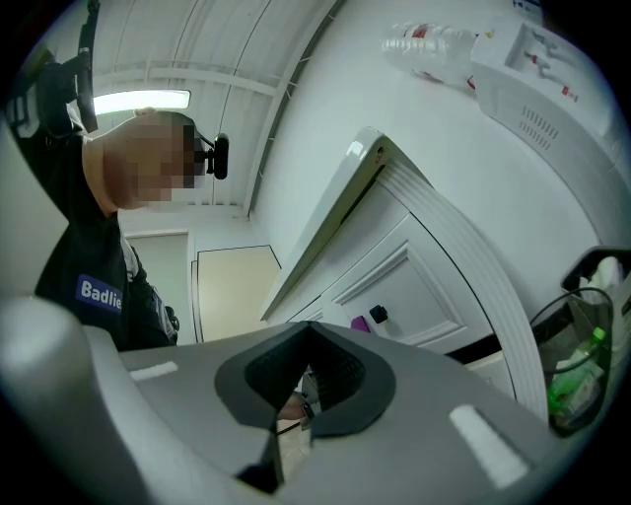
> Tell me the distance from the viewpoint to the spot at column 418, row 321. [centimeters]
19.0
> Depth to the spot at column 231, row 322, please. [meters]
1.131
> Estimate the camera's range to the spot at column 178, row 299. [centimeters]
143.9
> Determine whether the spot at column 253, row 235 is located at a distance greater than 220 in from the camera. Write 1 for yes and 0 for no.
0
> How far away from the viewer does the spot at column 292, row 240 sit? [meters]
1.472
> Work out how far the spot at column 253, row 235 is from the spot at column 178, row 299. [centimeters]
140.9
